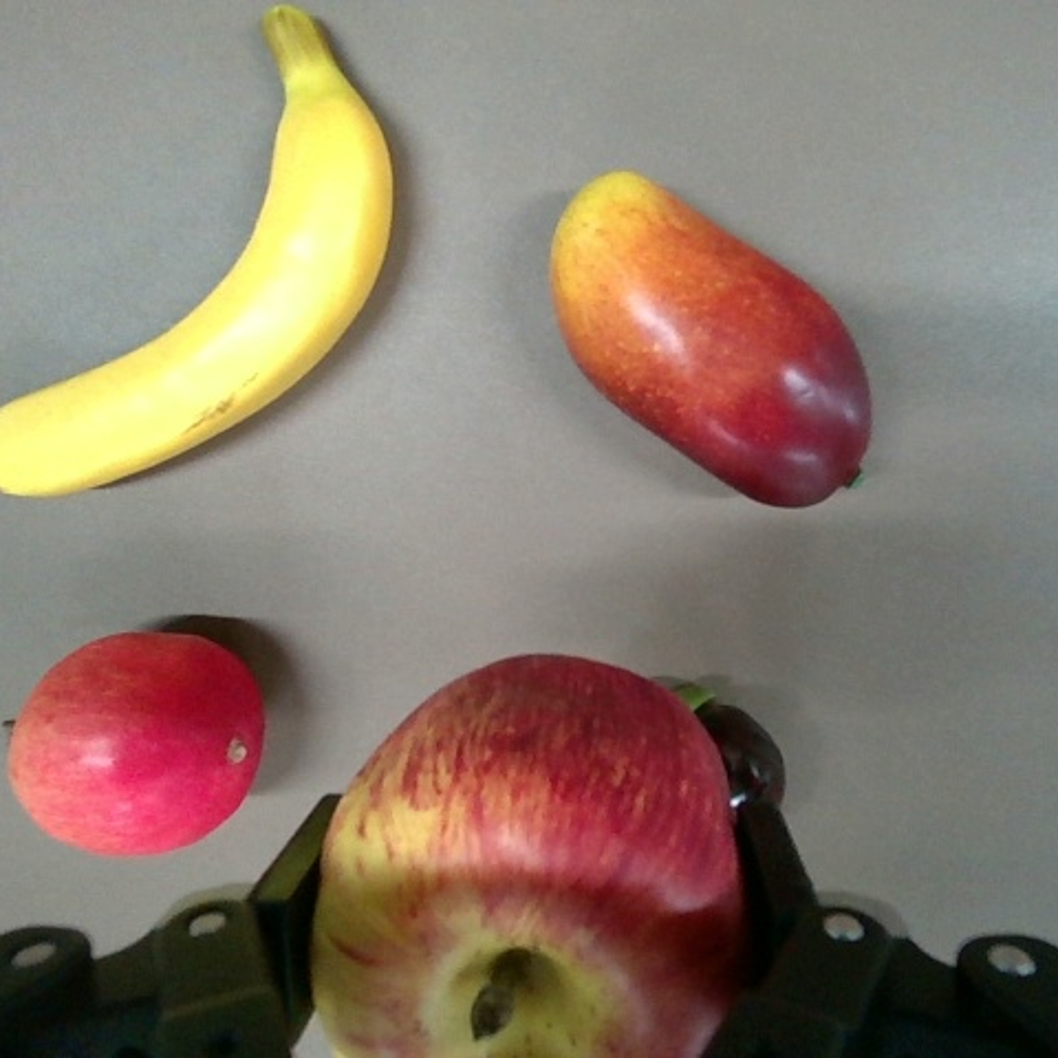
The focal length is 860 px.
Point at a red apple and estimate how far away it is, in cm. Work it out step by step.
Location: (137, 737)
Endpoints: (136, 633), (136, 854)
Size in pixels = 854 - 633 = 221 px
True size ≈ 7.3 cm
Distance = focal length · true size / size in pixels = 860 · 7.3 / 221 = 28.4 cm
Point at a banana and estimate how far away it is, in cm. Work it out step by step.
Location: (106, 424)
Endpoints: (83, 488), (358, 97)
Size in pixels = √((358 - 83)² + (488 - 97)²) = 478 px
True size ≈ 15.9 cm
Distance = focal length · true size / size in pixels = 860 · 15.9 / 478 = 28.6 cm
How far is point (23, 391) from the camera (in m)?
0.311
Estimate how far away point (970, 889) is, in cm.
34.8
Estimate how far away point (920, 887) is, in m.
0.349
